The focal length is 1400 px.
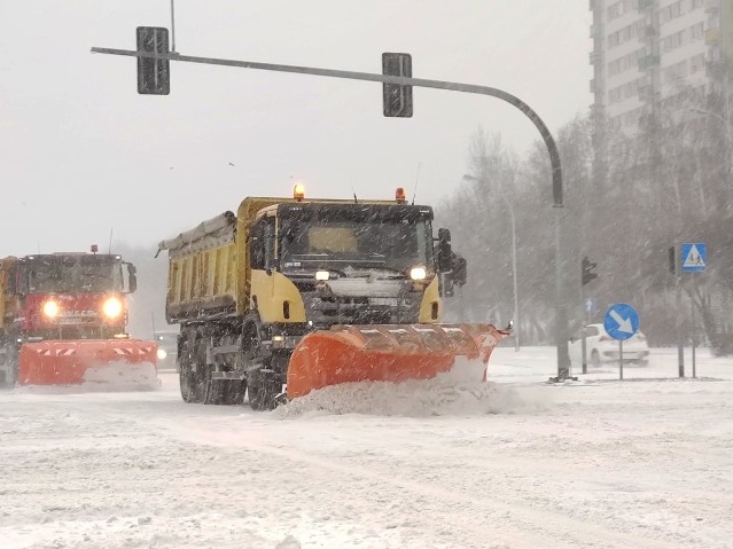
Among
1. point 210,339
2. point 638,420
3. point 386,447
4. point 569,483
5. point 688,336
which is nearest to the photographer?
point 569,483

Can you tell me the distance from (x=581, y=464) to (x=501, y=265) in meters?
64.8

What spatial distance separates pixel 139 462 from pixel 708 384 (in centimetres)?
1604

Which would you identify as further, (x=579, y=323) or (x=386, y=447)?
(x=579, y=323)

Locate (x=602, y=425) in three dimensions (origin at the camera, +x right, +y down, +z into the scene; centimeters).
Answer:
(263, 169, 1557)

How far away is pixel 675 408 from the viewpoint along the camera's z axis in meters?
18.8

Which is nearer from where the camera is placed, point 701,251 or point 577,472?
point 577,472

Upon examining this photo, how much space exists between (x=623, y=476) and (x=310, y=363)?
7508mm

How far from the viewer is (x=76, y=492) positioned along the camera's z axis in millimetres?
9998

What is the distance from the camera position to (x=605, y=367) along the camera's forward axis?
39.9m

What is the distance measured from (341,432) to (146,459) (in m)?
2.98

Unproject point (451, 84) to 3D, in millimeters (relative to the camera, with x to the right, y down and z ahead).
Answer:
(1528, -3428, 25185)

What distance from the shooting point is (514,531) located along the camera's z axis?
7907 millimetres

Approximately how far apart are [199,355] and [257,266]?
4.70 m

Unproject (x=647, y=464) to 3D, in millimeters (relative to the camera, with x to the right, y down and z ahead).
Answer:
(2272, 1540, 11291)

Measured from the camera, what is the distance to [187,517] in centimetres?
854

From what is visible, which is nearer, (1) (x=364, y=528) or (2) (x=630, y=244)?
(1) (x=364, y=528)

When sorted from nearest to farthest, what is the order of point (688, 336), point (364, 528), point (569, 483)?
point (364, 528) → point (569, 483) → point (688, 336)

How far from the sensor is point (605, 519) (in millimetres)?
8286

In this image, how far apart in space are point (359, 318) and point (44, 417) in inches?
175

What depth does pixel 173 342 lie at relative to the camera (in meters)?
48.0

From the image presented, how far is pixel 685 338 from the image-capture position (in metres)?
60.5

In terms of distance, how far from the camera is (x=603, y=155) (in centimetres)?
7596
